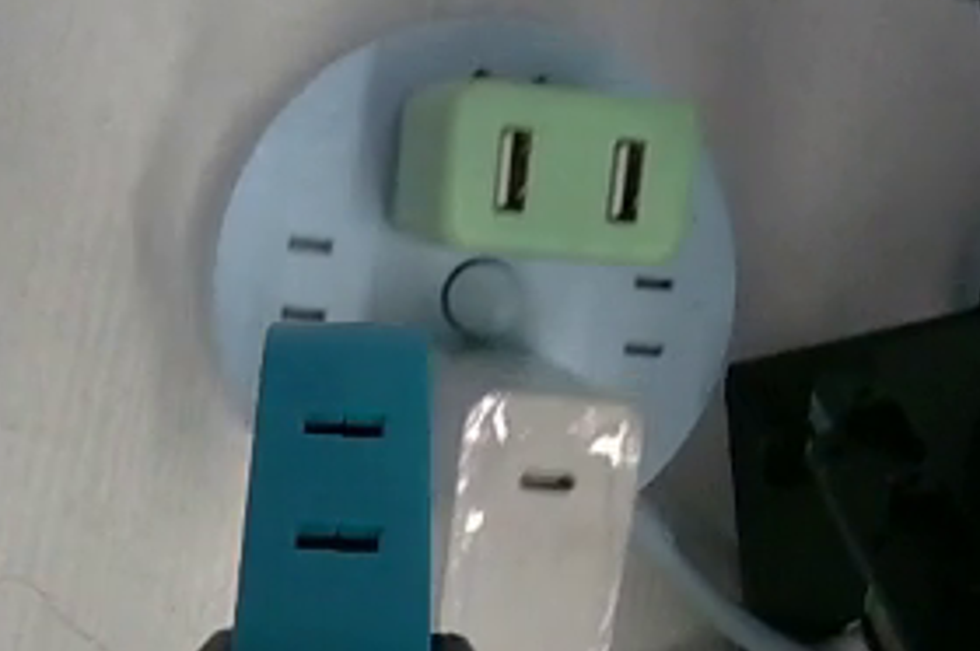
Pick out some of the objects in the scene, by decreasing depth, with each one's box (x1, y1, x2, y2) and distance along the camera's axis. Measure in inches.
1. round white power strip: [214, 21, 735, 480]; 10.9 in
2. green plug adapter: [392, 77, 700, 266]; 9.7 in

